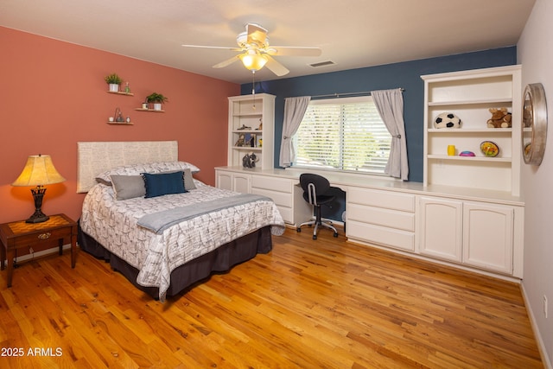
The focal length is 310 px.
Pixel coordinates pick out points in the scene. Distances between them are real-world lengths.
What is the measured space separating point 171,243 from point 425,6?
2.92m

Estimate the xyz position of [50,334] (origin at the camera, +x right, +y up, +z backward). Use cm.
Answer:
(-161, -106, -217)

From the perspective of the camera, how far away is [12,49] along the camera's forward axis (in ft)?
10.6

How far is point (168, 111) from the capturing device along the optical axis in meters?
4.79

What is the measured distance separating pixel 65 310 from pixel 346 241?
3.21 metres

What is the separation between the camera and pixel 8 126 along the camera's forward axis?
10.6 ft

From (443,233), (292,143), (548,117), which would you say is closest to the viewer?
(548,117)

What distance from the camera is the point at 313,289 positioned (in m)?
2.90

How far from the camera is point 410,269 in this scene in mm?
3373

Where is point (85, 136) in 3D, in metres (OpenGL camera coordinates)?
(-2.41, 0.61, -3.87)

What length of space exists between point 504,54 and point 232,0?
320cm

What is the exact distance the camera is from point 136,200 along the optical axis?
3.42 meters

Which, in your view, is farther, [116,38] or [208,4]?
[116,38]

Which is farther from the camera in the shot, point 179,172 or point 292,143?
point 292,143

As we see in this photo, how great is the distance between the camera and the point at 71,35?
3381mm

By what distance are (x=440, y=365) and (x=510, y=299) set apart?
1.34 metres

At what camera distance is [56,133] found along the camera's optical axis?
3.61m

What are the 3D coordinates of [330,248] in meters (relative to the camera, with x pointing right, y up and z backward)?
(0.70, -0.83, -3.98)

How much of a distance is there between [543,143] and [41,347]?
3.59m

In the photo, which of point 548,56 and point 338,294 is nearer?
point 548,56

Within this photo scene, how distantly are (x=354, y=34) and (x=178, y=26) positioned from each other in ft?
5.92

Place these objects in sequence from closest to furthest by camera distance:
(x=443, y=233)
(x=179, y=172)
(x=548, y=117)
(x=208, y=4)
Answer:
(x=548, y=117) < (x=208, y=4) < (x=443, y=233) < (x=179, y=172)

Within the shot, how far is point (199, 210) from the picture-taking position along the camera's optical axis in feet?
9.82
